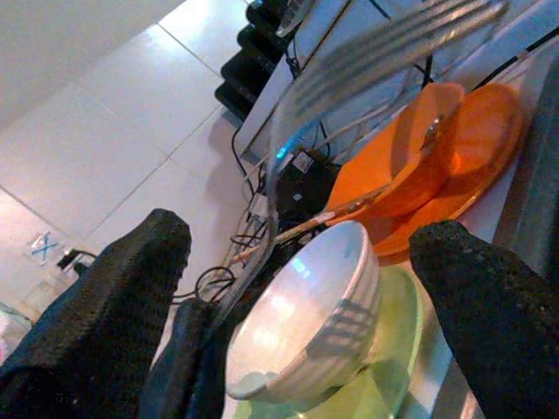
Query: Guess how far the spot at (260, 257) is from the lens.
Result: About 11.5 centimeters
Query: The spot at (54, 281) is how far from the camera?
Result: About 73.3 centimeters
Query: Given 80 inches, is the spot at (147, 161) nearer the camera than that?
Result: Yes
